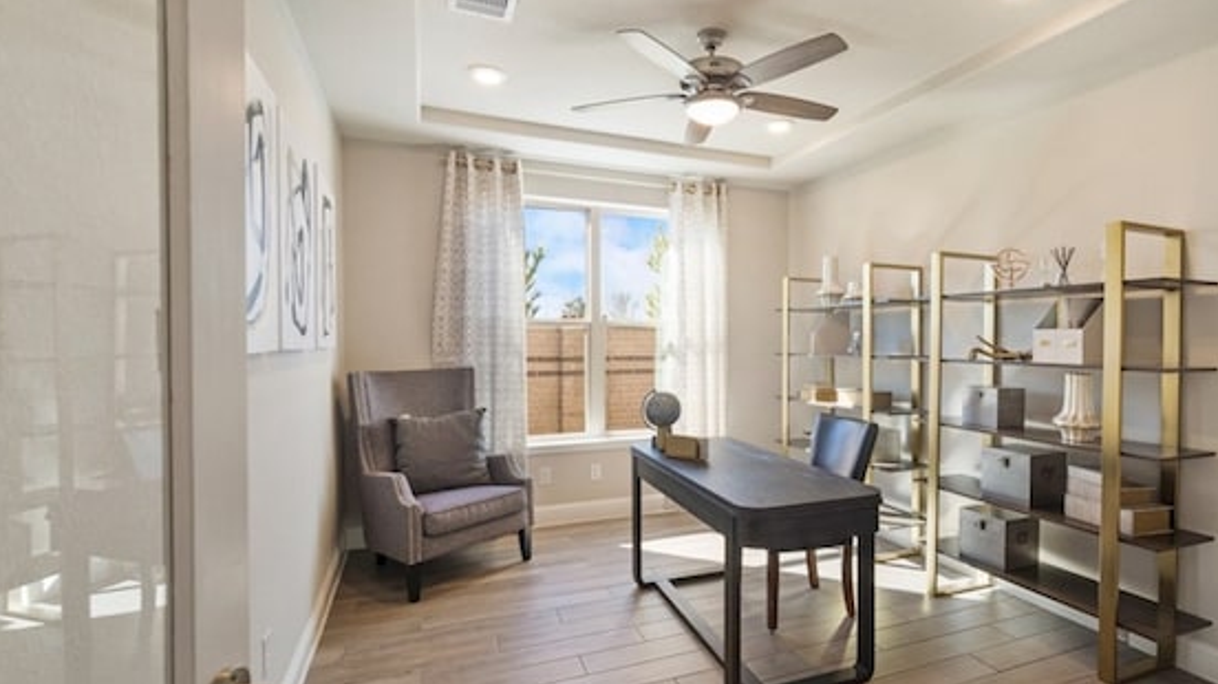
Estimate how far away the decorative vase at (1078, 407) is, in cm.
261.3
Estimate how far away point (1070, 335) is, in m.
2.562
